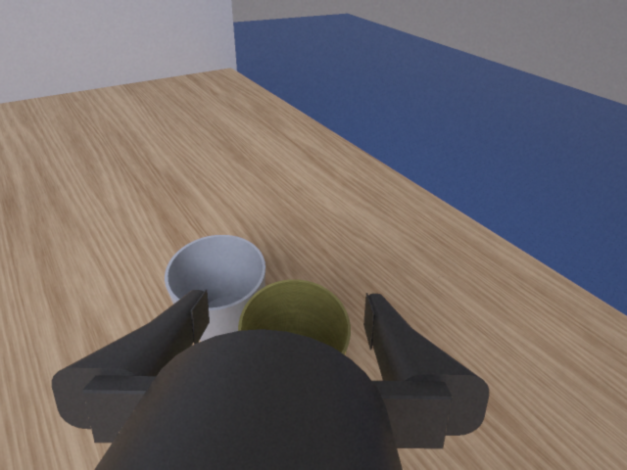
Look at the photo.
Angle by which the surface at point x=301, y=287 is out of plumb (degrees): 1°
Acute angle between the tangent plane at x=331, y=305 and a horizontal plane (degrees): 90°
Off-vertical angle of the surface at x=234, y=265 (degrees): 6°
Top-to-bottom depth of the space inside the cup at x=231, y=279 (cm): 6 cm
